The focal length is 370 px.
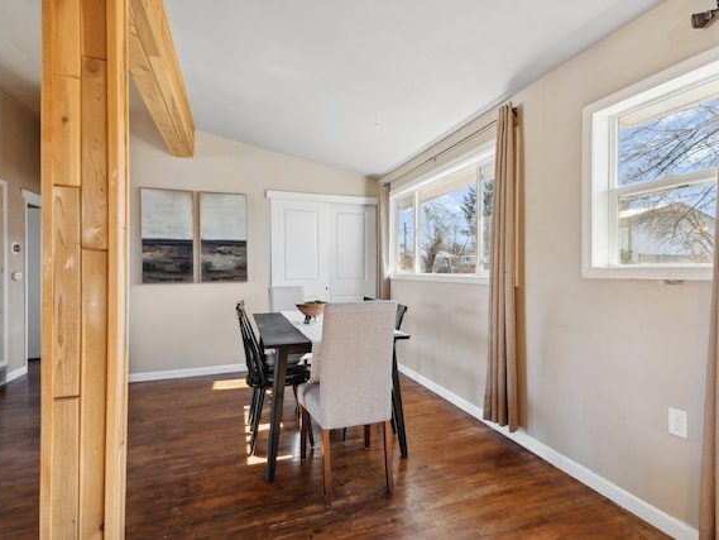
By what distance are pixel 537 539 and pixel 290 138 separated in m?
3.94

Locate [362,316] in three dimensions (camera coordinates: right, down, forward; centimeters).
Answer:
(1, 25, 196)

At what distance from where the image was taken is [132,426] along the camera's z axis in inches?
113

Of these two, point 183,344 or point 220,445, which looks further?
point 183,344

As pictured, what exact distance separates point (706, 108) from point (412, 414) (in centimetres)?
268

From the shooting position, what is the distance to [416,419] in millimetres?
3047

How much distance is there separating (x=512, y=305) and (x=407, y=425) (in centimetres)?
124

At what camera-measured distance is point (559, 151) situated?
7.55ft

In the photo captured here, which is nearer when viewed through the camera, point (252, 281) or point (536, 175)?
point (536, 175)

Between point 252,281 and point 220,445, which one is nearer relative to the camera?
point 220,445

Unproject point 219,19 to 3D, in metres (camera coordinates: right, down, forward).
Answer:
(-0.87, -1.55, 2.29)

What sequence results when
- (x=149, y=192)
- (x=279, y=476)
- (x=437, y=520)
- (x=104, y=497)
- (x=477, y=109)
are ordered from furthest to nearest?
1. (x=149, y=192)
2. (x=477, y=109)
3. (x=279, y=476)
4. (x=437, y=520)
5. (x=104, y=497)

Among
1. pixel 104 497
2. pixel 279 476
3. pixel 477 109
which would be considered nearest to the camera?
pixel 104 497

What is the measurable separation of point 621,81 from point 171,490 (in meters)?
3.27

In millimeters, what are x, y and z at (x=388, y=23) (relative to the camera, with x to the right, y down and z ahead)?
(163, -1387, 2088)

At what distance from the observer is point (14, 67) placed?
3263mm

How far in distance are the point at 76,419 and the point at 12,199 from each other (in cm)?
406

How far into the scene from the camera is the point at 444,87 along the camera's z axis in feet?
8.76

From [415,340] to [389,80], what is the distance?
8.67ft

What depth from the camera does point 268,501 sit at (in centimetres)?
198

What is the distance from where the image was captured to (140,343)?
4100mm

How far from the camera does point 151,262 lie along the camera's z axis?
4.12 m

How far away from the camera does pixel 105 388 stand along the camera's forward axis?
4.26ft
